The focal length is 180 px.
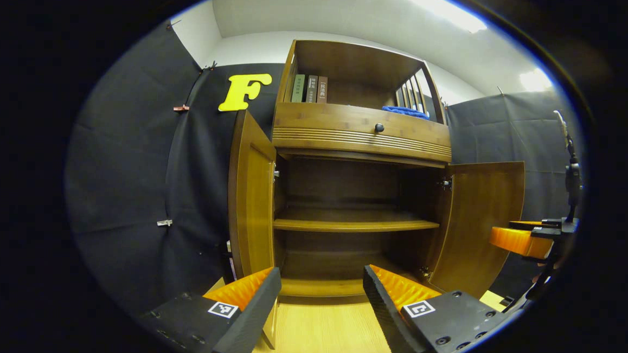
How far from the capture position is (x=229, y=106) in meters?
0.85

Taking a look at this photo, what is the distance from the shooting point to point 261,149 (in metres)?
0.27

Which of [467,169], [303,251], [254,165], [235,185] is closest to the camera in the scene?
[235,185]

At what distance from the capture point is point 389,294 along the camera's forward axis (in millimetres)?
79

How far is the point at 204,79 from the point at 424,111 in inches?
50.91

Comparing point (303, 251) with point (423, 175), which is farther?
point (303, 251)

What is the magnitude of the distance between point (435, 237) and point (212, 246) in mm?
1108

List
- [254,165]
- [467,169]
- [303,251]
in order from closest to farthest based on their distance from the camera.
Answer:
[254,165] < [467,169] < [303,251]

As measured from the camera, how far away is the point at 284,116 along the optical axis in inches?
17.48

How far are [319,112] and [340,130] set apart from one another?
8.5 cm

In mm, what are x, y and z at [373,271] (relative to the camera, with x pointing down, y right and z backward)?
(91, 51, -120)

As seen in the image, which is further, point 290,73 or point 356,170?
point 356,170

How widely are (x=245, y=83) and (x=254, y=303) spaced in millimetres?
1158

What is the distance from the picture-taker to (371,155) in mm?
452

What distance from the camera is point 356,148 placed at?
1.448ft

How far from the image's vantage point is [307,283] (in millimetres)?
532

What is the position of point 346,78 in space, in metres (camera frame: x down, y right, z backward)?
(-0.621, 0.170, -0.807)

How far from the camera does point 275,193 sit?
1.574ft

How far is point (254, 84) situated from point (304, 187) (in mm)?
775

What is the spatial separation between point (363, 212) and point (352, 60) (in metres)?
0.80

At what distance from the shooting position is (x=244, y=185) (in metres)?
0.19

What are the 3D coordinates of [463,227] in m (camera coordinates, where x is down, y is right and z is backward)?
(0.153, 0.415, -0.328)

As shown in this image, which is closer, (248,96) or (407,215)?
(407,215)
